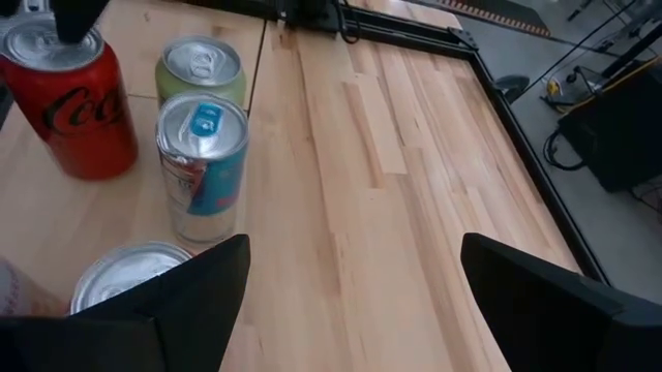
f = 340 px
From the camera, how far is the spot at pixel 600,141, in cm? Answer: Looks like 207.0 centimetres.
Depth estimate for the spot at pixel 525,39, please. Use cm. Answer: Around 296.6 centimetres.
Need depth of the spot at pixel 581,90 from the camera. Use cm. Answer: Close to 276.0 centimetres.
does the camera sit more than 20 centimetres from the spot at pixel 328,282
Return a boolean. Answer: True
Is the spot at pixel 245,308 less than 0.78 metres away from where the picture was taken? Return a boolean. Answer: True
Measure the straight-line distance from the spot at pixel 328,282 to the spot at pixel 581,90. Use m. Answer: About 3.325 metres apart.
